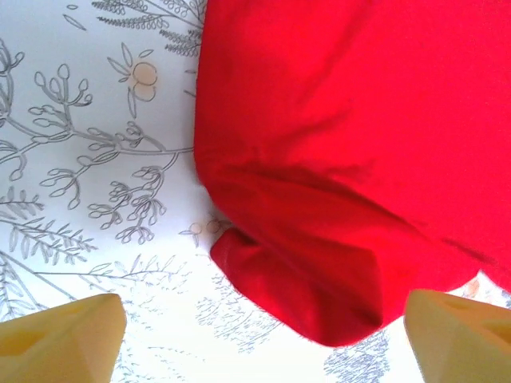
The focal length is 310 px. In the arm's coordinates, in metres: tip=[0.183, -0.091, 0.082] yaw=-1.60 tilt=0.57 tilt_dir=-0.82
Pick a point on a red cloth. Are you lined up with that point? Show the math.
Red cloth: at (354, 137)
Where the gripper would land: (204, 251)
Offset right in the image ~ 0.092 m
Offset up in the image ~ 0.061 m
Image right, in the arm's axes = (cos(yaw), sin(yaw)) = (cos(-1.60), sin(-1.60)) = (-0.029, -1.000)
Image up, in the arm's axes = (-sin(yaw), cos(yaw)) = (1.000, -0.029)
Move = offset right * image right + offset up * image up = 0.092 * (-0.029, -1.000) + 0.061 * (1.000, -0.029) = (0.058, -0.094) m
Target = tip + move = (0.183, -0.091) + (0.058, -0.094) = (0.241, -0.185) m
Length of the move = sqrt(0.058**2 + (-0.094)**2) = 0.110 m
Lined up (within 0.02 m)? 0.110 >= 0.02, so no
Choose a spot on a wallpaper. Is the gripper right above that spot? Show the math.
Wallpaper: at (107, 211)
Where the gripper would land: (204, 251)
Offset right in the image ~ -0.044 m
Offset up in the image ~ 0.024 m
Image right, in the arm's axes = (cos(yaw), sin(yaw)) = (cos(-1.60), sin(-1.60)) = (-0.029, -1.000)
Image up, in the arm's axes = (-sin(yaw), cos(yaw)) = (1.000, -0.029)
Move = offset right * image right + offset up * image up = -0.044 * (-0.029, -1.000) + 0.024 * (1.000, -0.029) = (0.025, 0.043) m
Target = tip + move = (0.183, -0.091) + (0.025, 0.043) = (0.208, -0.048) m
Length of the move = sqrt(0.025**2 + 0.043**2) = 0.050 m
Lined up (within 0.02 m)? 0.050 >= 0.02, so no
